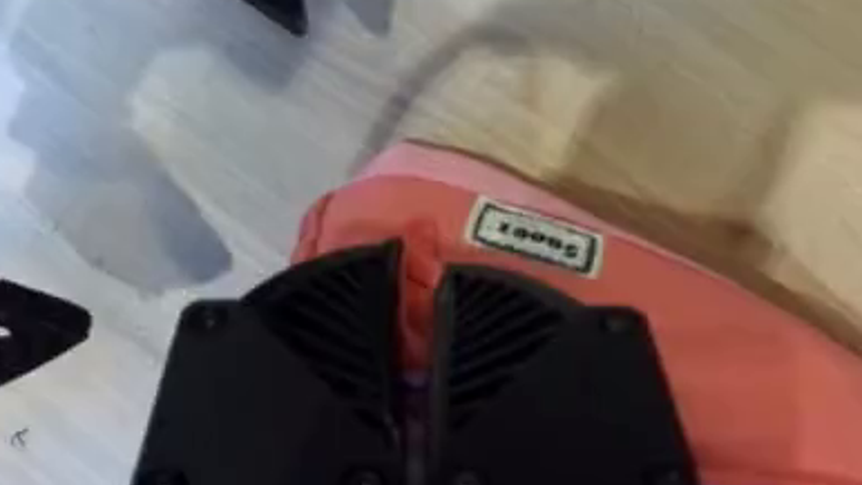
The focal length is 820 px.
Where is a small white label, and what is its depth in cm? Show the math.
Position in the image: (510, 229)
Edge pixels: (469, 217), (600, 258)
Size in the image = √((600 - 469)² + (258 - 217)²) = 137 px
Real size ≈ 3.5 cm
Distance from the camera = focal length · real size / size in the image = 820 · 3.5 / 137 = 20.9 cm
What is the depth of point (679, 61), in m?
0.244
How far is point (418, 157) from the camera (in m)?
0.249
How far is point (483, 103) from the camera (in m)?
0.258
